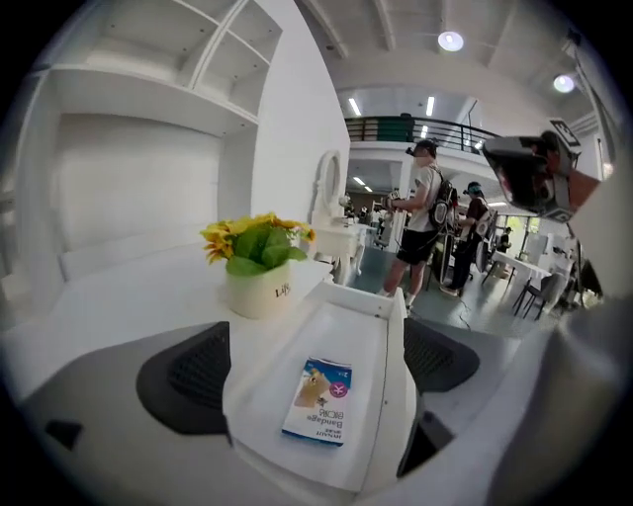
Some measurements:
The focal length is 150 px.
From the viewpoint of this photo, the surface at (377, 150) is 3.219 metres away.
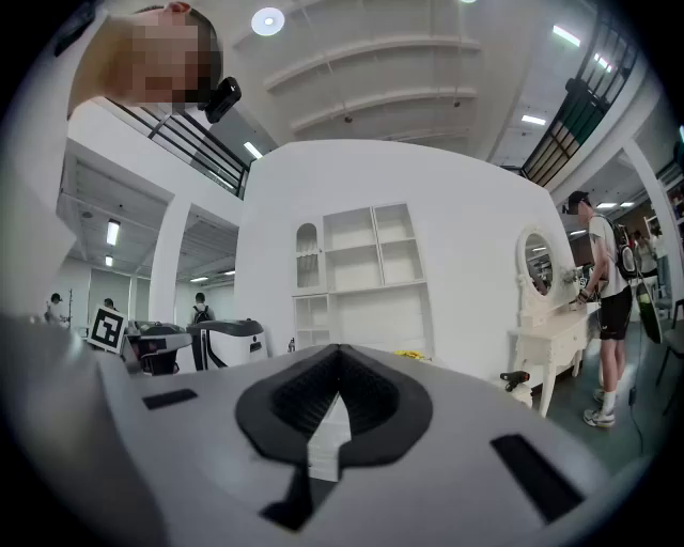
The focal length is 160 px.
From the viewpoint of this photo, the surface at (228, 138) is 3.239 metres away.
